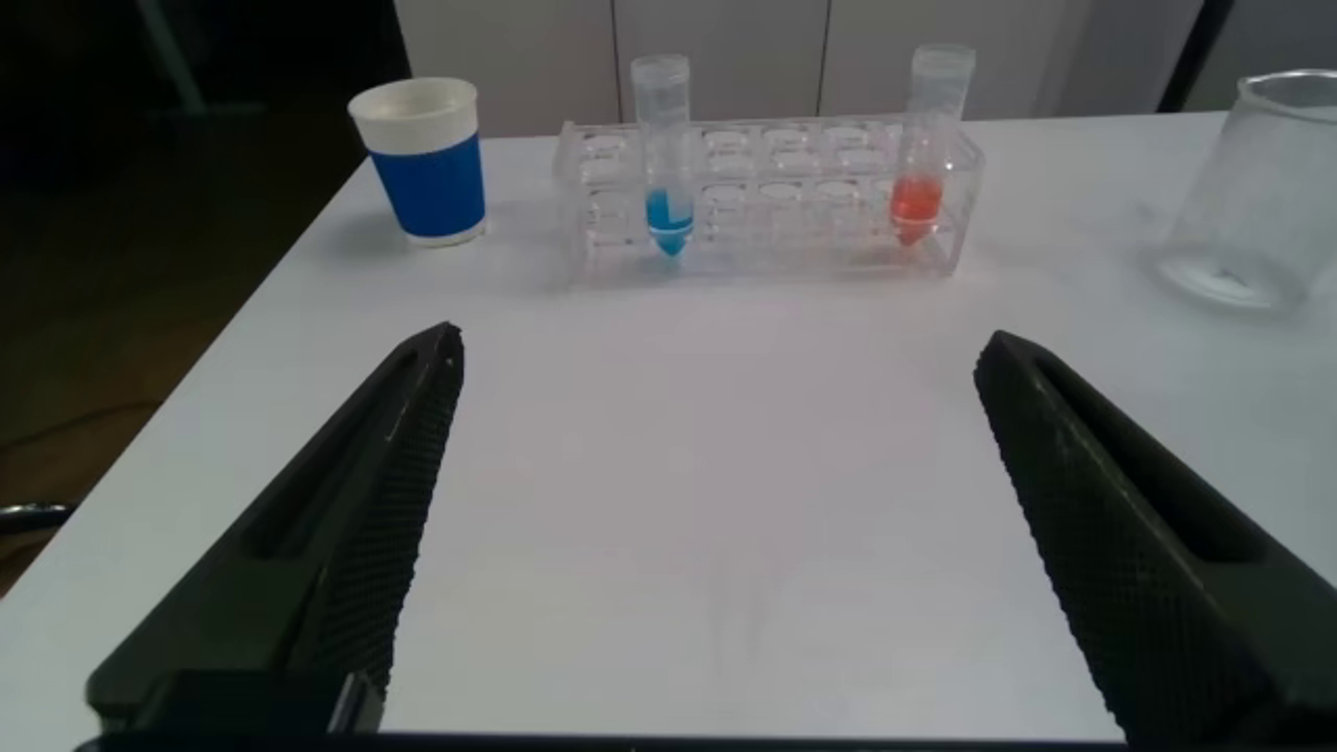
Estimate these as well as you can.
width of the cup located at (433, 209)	6.5cm
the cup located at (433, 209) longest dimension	10.8cm
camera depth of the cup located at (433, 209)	44.4cm
